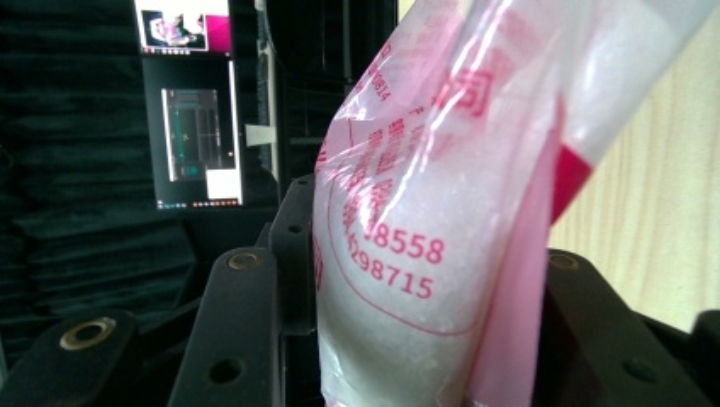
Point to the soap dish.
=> not found
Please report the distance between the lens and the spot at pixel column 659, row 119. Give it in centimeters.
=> about 18.4 centimeters
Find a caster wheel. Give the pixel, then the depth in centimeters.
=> can't see any caster wheel
